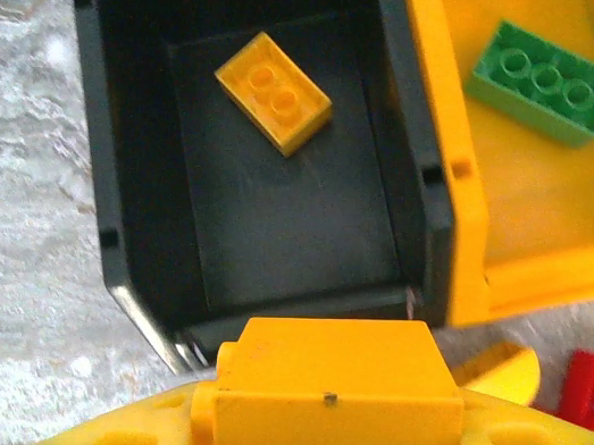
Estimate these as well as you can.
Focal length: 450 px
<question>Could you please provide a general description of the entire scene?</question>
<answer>The photo shows two open containers, one black and one yellow-orange, side by side on a mottled grey surface, each with a toy building brick inside. The yellow-orange gripper is visible along the bottom edge, with part of a red object in the lower right corner.</answer>
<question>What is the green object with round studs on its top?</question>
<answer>It is a green toy building brick.</answer>
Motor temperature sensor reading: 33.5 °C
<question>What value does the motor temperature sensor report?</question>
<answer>It reports 33.5 °C.</answer>
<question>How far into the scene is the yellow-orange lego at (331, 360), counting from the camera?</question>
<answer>Roughly 74 millimetres</answer>
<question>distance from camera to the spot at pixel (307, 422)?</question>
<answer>Roughly 65 millimetres</answer>
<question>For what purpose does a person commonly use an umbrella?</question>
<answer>A person commonly uses an umbrella to stay dry in the rain.</answer>
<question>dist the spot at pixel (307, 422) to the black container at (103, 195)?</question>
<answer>Roughly 122 millimetres</answer>
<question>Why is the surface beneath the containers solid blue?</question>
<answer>The surface beneath the containers is not solid blue; it is a mottled grey.</answer>
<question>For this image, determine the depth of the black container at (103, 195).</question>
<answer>Roughly 158 millimetres</answer>
